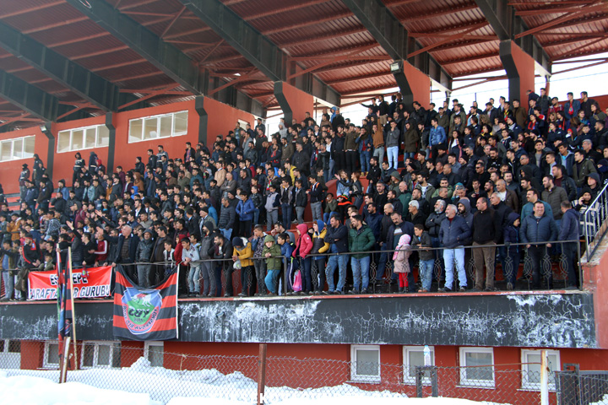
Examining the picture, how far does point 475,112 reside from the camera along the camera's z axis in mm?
15938

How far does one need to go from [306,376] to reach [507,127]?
757cm

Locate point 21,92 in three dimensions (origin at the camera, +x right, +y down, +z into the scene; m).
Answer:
(-12.50, -4.88, 26.72)

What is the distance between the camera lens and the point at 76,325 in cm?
1608

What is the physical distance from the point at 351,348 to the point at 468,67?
50.9ft

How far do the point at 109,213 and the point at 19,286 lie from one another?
144 inches

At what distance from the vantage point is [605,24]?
20656 mm

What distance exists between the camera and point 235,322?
1357 cm

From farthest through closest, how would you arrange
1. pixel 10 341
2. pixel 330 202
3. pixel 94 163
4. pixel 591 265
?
pixel 94 163 > pixel 10 341 > pixel 330 202 > pixel 591 265

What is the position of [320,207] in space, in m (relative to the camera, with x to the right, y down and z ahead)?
(0.41, 0.12, 15.17)

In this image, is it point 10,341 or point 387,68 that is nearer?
point 10,341

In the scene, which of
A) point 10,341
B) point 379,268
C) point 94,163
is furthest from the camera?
point 94,163

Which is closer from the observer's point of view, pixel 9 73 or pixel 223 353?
pixel 223 353

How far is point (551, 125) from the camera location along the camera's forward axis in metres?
14.1

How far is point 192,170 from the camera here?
19.3 metres

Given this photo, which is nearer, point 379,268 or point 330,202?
point 379,268

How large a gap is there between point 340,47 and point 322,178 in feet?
28.2

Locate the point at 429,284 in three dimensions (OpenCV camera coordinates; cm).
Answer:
(232, 152, 1115)

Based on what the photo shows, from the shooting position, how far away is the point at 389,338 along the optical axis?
11.5 meters

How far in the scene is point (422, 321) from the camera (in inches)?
436

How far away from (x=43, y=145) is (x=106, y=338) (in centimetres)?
1653

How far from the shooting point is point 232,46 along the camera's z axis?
21719 millimetres

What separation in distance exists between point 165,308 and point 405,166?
22.8 ft
